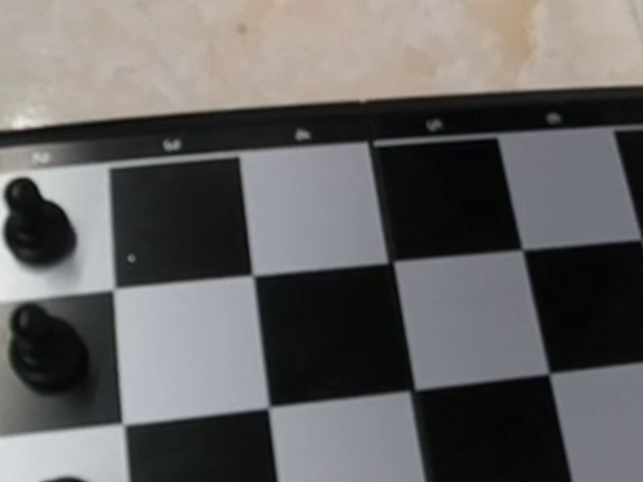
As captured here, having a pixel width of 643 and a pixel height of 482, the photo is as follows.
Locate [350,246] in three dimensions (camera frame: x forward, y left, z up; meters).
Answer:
(0.228, -0.007, -0.001)

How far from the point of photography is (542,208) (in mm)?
236

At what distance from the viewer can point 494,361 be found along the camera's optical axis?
219 mm

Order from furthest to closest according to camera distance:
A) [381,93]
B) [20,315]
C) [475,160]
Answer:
[381,93], [475,160], [20,315]

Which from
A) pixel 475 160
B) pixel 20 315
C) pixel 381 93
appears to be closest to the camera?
pixel 20 315

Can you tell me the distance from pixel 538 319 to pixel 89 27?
14.6 cm

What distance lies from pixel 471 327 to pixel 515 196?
0.121 ft

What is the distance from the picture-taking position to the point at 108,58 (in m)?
0.265

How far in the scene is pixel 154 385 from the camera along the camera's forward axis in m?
0.212

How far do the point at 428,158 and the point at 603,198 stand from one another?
45mm

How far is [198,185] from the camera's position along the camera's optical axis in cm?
23.3

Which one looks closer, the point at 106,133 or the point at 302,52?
the point at 106,133

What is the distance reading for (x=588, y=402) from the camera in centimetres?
21.6

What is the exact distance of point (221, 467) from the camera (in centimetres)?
20.5

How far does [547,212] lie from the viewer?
236mm

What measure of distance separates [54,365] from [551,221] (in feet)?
0.396

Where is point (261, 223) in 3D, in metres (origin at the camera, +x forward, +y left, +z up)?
(0.230, 0.014, 0.004)

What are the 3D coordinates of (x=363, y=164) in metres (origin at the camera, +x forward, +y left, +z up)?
(0.238, -0.010, 0.019)

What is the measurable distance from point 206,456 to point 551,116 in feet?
0.400

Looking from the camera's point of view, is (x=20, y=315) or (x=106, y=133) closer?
(x=20, y=315)

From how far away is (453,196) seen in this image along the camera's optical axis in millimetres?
236

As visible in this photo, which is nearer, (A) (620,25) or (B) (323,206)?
(B) (323,206)

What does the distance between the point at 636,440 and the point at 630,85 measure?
111mm
